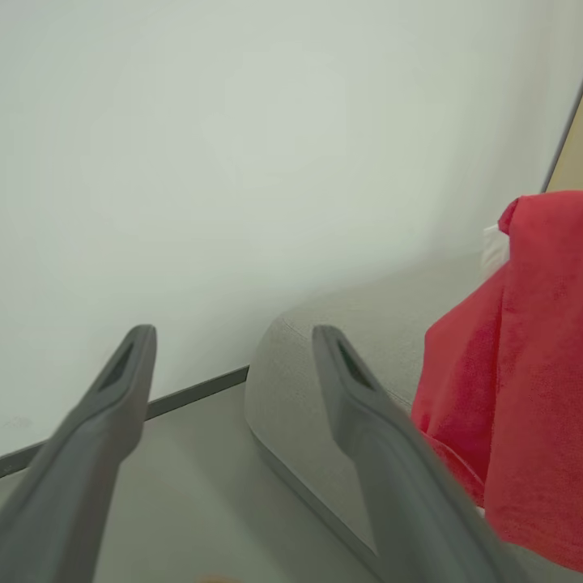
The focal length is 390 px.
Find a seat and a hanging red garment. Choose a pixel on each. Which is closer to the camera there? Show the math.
Seat: at (297, 389), depth ≈ 62.1 cm
Hanging red garment: at (567, 364), depth ≈ 24.6 cm
Comparison: 24.6 < 62.1
Answer: hanging red garment
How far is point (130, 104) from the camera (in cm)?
62.0
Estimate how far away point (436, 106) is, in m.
1.05
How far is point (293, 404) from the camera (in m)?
0.63
